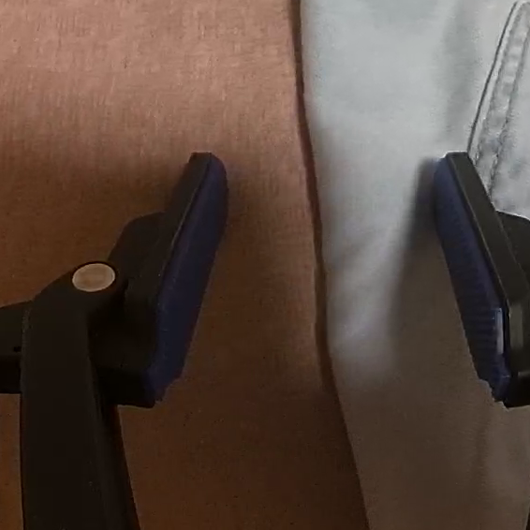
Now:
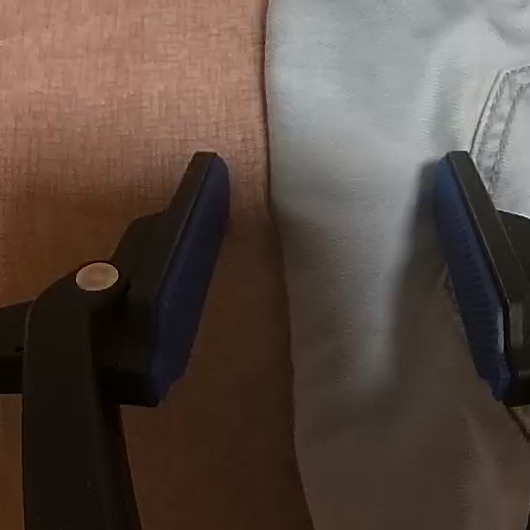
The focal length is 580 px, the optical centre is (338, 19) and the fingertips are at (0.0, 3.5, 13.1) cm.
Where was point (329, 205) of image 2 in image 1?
[359, 112]
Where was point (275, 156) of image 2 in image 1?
[307, 65]
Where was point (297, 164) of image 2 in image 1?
[328, 70]
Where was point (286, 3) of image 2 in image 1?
out of view
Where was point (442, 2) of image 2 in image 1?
out of view
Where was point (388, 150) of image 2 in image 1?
[411, 62]
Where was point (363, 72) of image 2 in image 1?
out of view
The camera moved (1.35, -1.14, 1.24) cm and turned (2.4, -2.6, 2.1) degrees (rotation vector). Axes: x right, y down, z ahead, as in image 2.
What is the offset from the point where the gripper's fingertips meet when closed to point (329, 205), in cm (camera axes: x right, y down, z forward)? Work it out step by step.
Match in image 1: (359, 112)
Lens distortion: too large to triangulate
Estimated depth ≈ 11.1 cm
Right of the camera = (x - centre x) * depth / focal length = (329 - 338) * 11.1 / 580 = -0.2 cm
Down from the camera = (y - centre y) * depth / focal length = (205 - 19) * 11.1 / 580 = 3.6 cm
From the fingertips = (right, down, depth) - fingertips = (-0.2, 3.6, 11.1) - (0.0, 3.5, 13.1) = (-0.2, 0.1, -2.0) cm
Between the fingers? yes
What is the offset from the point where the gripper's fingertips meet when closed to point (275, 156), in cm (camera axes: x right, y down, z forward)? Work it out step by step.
Match in image 1: (307, 65)
Lens distortion: small
Corrected for the turn = (307, 65) rotated by (-2.4, 2.6, -2.1) degrees = (335, 90)
Shift in y = 90 - 156 = -66 px
Pixels from centre = 90 - 19 = 71 px
Depth = (focal length * move down - pixels from centre * move ahead) / shift = (580 * (-1.14) - 71 * 1.24) / (-66) = (-661.2 - 88.04) / (-66) = -749.24 / (-66) = 11.4 cm
Right of the camera = (x - centre x) * depth / focal length = (275 - 338) * 11.4 / 580 = -1.2 cm
Down from the camera = (y - centre y) * depth / focal length = (156 - 19) * 11.4 / 580 = 2.7 cm
From the fingertips = (right, down, depth) - fingertips = (-1.2, 2.7, 11.4) - (0.0, 3.5, 13.1) = (-1.2, -0.8, -1.7) cm
Between the fingers? maybe
